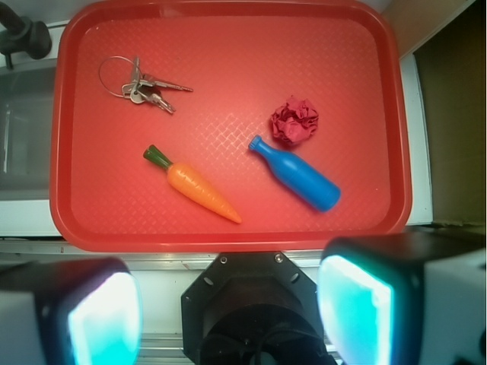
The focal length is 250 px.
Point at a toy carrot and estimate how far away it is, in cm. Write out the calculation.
Pixel: (185, 179)
Edge pixels: (145, 151), (240, 218)
Span in pixels = sqrt((240 - 145)^2 + (218 - 151)^2) = 116 px
Actual span: about 12.3 cm
Distance from the camera = focal length * actual span / span in pixels = 250 * 12.3 / 116 = 26.5 cm
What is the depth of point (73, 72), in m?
0.287
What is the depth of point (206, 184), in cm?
26.7
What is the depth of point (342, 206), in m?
0.287
